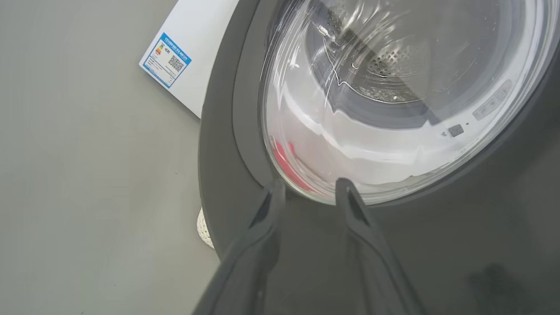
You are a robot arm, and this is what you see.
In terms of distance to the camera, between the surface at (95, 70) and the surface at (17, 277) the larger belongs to the surface at (95, 70).
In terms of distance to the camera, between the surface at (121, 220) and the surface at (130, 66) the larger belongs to the surface at (130, 66).
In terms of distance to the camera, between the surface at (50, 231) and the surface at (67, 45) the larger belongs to the surface at (67, 45).
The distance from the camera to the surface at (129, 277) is 47 cm.
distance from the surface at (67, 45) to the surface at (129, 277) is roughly 42 cm
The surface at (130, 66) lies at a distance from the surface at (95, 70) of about 7 cm.
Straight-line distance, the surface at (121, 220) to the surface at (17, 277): 15 cm.
